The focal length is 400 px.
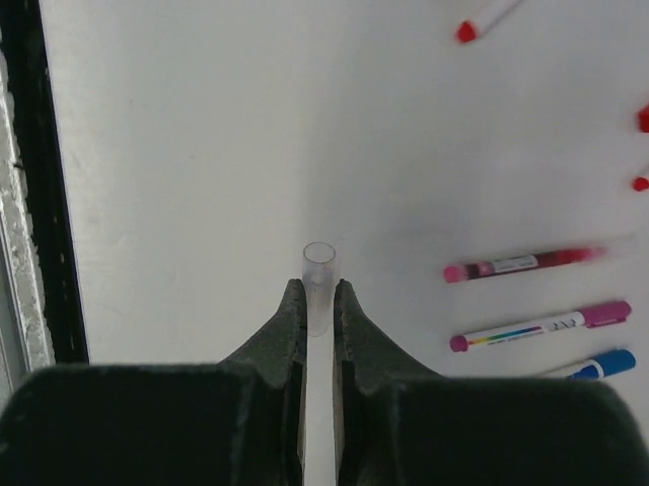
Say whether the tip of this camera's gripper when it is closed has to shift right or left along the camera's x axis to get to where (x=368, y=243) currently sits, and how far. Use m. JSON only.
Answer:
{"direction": "right", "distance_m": 0.024}

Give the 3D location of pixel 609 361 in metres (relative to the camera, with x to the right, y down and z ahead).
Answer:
(0.212, 0.089, 0.294)

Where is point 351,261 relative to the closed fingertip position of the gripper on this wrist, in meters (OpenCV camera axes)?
(0.015, -0.007, 0.065)

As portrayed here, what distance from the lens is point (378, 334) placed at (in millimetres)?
96

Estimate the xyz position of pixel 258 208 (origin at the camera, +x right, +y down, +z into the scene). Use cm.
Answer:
(-3.4, -1.7, 19.1)

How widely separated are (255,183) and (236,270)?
0.045 m

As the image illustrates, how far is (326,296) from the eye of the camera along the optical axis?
0.153 metres

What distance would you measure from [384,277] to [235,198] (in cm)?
9.3

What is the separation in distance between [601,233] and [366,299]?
0.542 feet

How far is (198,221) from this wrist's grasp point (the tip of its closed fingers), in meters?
0.074

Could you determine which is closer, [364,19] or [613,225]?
[364,19]

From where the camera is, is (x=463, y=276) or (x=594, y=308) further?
(x=594, y=308)

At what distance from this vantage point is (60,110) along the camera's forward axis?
15.6cm

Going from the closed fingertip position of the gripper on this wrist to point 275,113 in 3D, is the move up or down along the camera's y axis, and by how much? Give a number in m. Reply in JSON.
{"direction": "up", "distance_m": 0.075}

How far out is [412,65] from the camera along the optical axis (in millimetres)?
187

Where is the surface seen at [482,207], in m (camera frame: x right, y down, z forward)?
(0.088, -0.020, 0.225)

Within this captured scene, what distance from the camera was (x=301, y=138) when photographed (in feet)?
0.608

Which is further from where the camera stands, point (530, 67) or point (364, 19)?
point (530, 67)

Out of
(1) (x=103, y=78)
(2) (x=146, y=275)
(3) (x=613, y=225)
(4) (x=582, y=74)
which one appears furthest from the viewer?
(3) (x=613, y=225)

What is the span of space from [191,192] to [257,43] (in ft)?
0.234

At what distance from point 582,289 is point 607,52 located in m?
0.149

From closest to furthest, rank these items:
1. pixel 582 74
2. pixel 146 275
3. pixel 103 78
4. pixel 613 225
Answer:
pixel 103 78 < pixel 146 275 < pixel 582 74 < pixel 613 225

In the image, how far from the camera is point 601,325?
10.89 inches

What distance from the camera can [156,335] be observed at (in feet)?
0.655

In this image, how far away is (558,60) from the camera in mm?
207

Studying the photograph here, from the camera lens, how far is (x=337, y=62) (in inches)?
7.01
